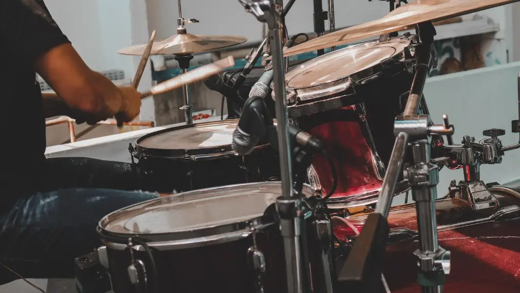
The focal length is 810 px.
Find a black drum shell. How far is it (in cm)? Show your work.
Position in the image: (207, 170)
Edges: (139, 176), (279, 165)
Span in pixels = √((279 - 139)² + (176 - 165)²) = 140 px
Actual span ≈ 32.2 cm
Depth = focal length × actual span / span in pixels = 810 × 32.2 / 140 = 186.3 cm
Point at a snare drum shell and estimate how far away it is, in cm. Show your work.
Position in the image: (199, 159)
Edges: (132, 154), (278, 159)
Span in pixels = √((278 - 132)² + (159 - 154)²) = 146 px
Actual span ≈ 33.7 cm
Depth = focal length × actual span / span in pixels = 810 × 33.7 / 146 = 187.0 cm
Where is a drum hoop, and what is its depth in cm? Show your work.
Position in the image: (195, 233)
Edges: (102, 237), (312, 194)
Span in pixels = √((312 - 102)² + (237 - 194)²) = 214 px
Actual span ≈ 36.0 cm
Depth = focal length × actual span / span in pixels = 810 × 36.0 / 214 = 136.3 cm
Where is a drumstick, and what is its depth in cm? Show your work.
Position in the image: (141, 67)
Edges: (120, 132), (155, 29)
Span in pixels = √((155 - 120)² + (132 - 29)²) = 109 px
Actual span ≈ 27.0 cm
Depth = focal length × actual span / span in pixels = 810 × 27.0 / 109 = 200.6 cm
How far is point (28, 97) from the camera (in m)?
1.65
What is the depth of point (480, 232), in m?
1.83
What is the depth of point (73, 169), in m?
1.86
